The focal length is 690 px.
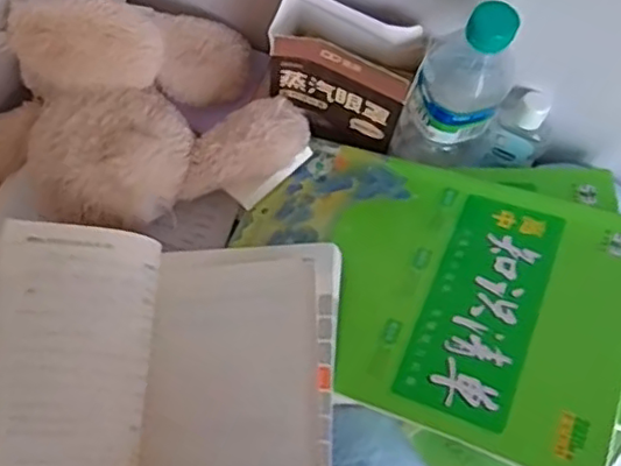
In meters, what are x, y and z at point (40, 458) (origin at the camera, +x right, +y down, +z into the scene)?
(-0.169, 0.141, 0.426)

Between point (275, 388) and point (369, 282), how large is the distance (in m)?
0.104

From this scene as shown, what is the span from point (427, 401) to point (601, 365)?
4.45 inches

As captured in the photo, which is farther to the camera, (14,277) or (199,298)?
(199,298)

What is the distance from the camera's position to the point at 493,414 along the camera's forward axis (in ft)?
1.507

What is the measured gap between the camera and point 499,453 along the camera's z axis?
1.464ft

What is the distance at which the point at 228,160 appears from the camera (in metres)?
0.560

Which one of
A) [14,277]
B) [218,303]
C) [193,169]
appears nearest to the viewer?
[14,277]

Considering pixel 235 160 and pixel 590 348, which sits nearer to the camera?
pixel 590 348

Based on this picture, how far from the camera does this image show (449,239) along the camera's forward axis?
54.1 cm

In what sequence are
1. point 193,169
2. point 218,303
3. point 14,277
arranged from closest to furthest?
point 14,277 → point 218,303 → point 193,169

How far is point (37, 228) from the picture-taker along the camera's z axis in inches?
18.72

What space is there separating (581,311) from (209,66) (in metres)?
0.359

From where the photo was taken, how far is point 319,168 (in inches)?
23.33

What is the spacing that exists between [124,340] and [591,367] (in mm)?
312

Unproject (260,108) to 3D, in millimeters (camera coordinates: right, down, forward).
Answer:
(-42, -102, 561)

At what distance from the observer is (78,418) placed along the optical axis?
1.477 ft

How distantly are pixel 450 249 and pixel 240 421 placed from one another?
19.9 cm

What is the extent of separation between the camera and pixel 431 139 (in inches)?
22.30

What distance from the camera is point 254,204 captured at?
57.6 centimetres

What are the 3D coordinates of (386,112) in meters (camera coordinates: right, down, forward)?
(0.060, -0.099, 0.568)

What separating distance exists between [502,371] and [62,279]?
0.301 m
